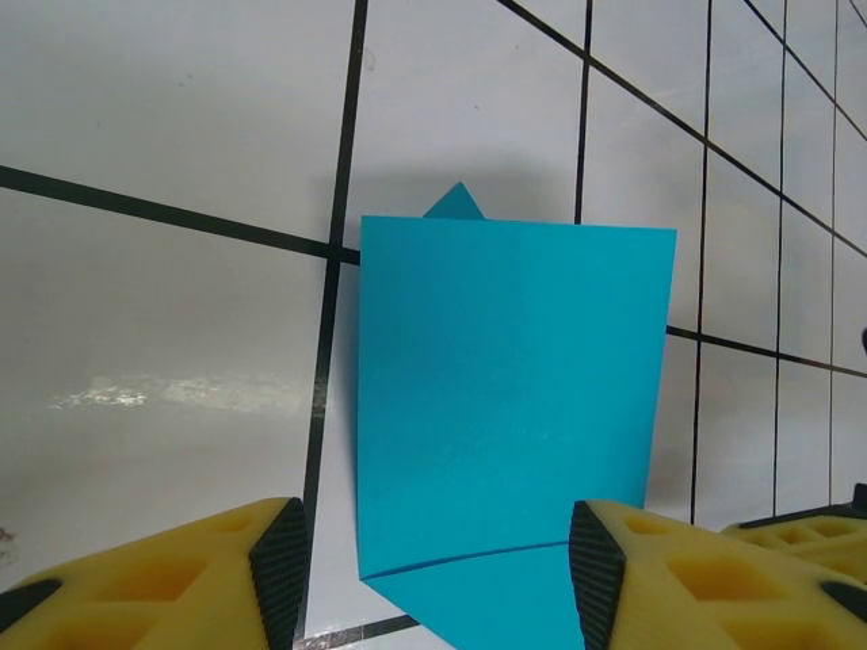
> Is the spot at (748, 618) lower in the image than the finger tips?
Yes.
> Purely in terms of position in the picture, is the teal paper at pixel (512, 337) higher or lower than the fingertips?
In the picture, the teal paper at pixel (512, 337) appears higher than the fingertips.
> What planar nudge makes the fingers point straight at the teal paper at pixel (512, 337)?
0.021 m right and 0.004 m up to line up with the teal paper at pixel (512, 337).
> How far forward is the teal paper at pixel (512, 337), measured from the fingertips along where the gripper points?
0.063 m from the fingertips.
